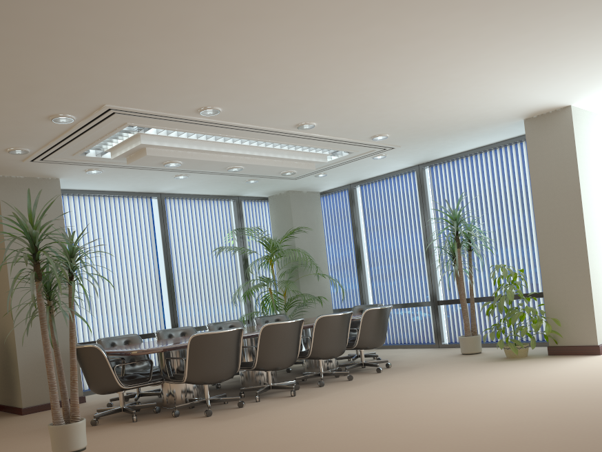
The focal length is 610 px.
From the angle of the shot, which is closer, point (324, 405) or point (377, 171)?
point (324, 405)

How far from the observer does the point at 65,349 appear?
791cm

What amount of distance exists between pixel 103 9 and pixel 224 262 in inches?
285

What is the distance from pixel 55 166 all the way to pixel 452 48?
496cm

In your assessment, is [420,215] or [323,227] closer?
[420,215]

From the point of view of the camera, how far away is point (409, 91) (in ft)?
20.8

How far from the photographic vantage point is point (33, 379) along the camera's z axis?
7557 millimetres

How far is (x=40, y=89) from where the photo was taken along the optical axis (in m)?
5.15

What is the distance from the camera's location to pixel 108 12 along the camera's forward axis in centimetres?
404

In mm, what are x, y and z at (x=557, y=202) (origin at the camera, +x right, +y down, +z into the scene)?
(3191, -278, 7670)

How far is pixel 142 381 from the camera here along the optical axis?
20.6 feet

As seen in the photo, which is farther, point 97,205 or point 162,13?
point 97,205

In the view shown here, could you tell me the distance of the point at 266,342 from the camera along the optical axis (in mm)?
6538

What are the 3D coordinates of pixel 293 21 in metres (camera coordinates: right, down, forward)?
(-0.05, -1.43, 4.48)

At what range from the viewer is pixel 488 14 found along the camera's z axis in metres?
4.74

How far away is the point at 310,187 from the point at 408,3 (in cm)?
680

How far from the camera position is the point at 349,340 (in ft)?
27.6

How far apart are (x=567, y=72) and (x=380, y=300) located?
556cm

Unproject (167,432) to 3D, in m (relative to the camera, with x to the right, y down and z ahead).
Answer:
(-1.23, 1.89, 5.39)

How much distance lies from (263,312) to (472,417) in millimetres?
6037

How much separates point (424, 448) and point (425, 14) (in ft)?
10.1

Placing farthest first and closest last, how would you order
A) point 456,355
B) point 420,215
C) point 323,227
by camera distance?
point 323,227, point 420,215, point 456,355

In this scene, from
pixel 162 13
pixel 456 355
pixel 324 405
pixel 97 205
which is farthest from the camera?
pixel 97 205
